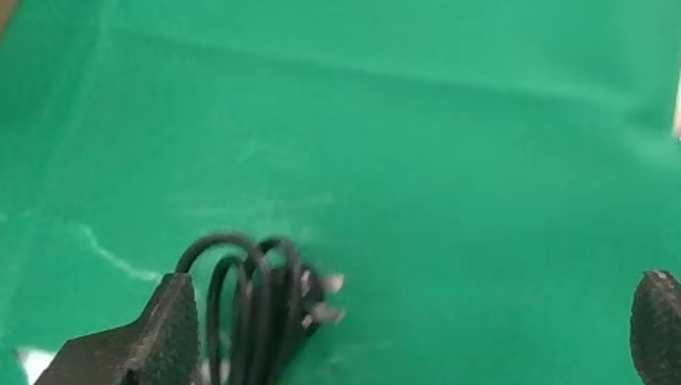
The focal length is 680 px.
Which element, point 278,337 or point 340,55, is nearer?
point 278,337

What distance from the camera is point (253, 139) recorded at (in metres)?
0.355

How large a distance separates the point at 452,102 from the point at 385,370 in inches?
5.53

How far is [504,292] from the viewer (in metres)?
0.319

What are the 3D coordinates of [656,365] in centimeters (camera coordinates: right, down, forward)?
(6.7, 3.7, 13.8)

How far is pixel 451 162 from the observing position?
13.46 inches

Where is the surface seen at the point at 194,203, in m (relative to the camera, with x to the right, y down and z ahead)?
(-0.073, 0.006, 0.347)

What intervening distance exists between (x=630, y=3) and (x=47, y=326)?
0.341 meters

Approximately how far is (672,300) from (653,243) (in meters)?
0.204

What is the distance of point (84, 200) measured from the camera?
1.159 feet

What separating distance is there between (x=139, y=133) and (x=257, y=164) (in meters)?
0.066

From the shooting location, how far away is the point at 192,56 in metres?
0.374

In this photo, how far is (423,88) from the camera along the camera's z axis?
0.356 meters

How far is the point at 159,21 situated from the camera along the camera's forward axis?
0.383 m

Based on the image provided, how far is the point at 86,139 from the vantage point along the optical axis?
0.364m
